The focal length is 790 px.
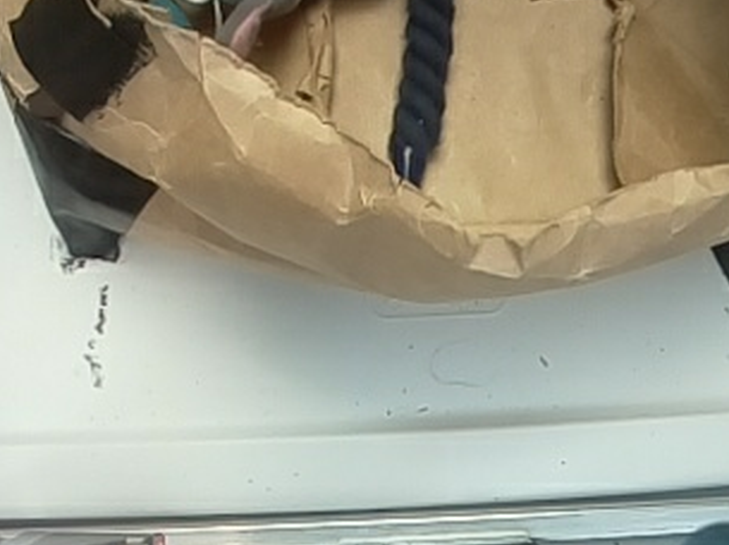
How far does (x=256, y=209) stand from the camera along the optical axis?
170 millimetres

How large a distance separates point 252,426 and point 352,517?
0.157 ft

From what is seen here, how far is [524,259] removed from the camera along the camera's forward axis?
164 millimetres

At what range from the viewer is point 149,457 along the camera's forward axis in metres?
0.275

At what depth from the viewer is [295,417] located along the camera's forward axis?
0.909ft

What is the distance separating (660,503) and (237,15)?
8.60 inches

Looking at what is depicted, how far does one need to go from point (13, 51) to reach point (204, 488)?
0.163 m

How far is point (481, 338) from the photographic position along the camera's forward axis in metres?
0.280

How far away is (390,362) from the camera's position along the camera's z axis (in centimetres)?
27.9

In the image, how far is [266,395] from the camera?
278mm

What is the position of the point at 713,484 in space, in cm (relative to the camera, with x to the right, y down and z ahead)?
(12.4, 7.4, 27.5)

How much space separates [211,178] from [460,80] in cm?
14.8

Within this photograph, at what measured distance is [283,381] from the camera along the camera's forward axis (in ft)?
0.914

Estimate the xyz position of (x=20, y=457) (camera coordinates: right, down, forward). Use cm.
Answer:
(-12.4, 6.6, 27.5)

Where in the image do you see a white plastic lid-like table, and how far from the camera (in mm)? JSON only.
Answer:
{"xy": [426, 383], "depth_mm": 279}
